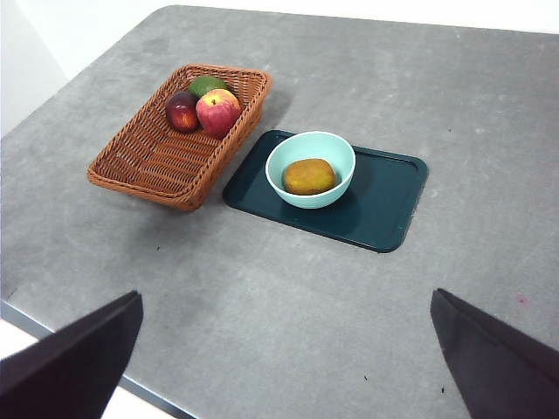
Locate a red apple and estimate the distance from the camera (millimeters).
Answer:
[217, 112], 606 millimeters

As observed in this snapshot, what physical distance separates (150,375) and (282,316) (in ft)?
0.527

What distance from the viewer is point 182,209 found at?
572 millimetres

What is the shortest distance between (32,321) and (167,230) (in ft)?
0.668

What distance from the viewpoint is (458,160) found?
0.557 m

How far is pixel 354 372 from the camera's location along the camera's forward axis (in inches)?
16.12

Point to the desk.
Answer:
(288, 297)

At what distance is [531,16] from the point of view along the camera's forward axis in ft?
2.251

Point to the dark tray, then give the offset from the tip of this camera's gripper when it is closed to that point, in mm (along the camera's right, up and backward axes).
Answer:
[385,204], offset (132, 34, -405)

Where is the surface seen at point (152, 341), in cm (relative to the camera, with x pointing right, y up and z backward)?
(-15.8, -15.8, -46.7)

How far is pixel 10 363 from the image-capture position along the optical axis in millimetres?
81

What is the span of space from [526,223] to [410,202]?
0.135 meters

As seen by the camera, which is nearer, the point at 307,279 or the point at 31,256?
the point at 307,279

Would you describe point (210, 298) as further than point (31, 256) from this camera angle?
No

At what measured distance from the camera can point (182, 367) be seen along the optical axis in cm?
44.3

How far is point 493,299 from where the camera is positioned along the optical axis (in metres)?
0.430

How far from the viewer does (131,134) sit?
2.067 feet

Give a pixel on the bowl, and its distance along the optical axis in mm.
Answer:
(311, 197), 494 mm

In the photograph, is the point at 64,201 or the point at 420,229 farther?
the point at 64,201

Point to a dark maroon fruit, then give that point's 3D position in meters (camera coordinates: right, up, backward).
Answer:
(182,112), at (-0.168, 0.156, -0.639)

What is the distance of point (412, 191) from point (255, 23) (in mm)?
589

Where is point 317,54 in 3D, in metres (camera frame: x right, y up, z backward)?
(0.061, 0.302, -0.775)
